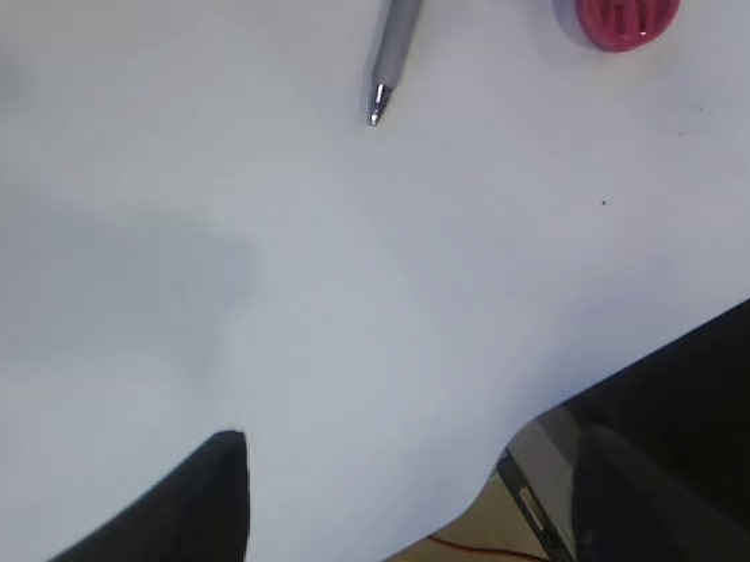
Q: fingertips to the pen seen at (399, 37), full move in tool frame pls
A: left 0.3 centimetres, up 7.6 centimetres and forward 18.0 centimetres
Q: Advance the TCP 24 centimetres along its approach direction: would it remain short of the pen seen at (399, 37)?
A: nope
